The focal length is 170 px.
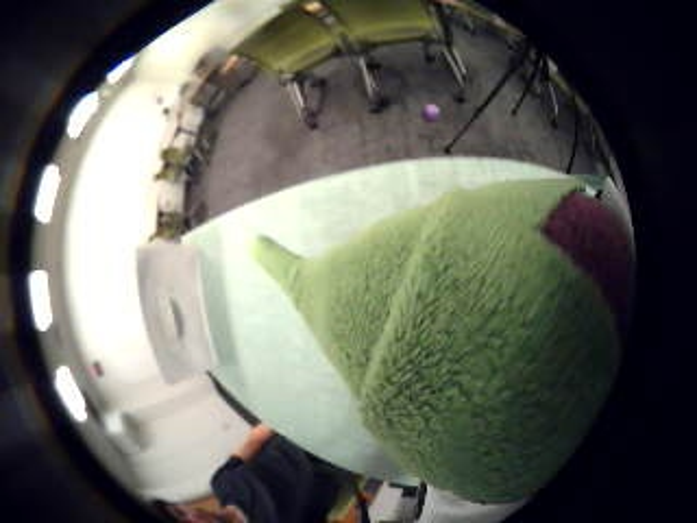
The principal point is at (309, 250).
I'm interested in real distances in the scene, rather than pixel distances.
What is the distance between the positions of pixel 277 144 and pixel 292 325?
55.74 inches

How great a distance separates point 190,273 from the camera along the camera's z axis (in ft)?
1.111

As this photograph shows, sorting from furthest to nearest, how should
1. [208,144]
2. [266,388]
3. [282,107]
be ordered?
[208,144] > [282,107] > [266,388]

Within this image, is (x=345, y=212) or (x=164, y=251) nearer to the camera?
(x=345, y=212)

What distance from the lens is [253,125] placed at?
4.723ft

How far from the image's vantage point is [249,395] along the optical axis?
282 mm

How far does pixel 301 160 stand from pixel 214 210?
1.288 meters

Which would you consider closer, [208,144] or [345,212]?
[345,212]

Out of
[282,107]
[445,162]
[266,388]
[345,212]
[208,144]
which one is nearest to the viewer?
[445,162]

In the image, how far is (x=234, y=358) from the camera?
0.298 m

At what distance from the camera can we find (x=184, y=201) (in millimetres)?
2390

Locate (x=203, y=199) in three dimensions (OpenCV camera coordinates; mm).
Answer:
(-1453, -701, 2015)

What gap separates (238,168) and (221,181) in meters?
0.367

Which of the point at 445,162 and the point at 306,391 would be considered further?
the point at 306,391

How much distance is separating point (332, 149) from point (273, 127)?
73.0 centimetres

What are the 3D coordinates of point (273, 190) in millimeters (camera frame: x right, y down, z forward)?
(-277, -455, 1224)

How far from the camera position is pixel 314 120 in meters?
0.979

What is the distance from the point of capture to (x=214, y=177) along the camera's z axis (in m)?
1.849

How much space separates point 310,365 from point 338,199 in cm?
19.1

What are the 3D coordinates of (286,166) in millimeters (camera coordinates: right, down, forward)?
(-172, -616, 1153)

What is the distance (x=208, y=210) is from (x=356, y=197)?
7.424 feet

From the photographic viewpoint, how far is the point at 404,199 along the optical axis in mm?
117

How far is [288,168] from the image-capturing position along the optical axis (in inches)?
44.82
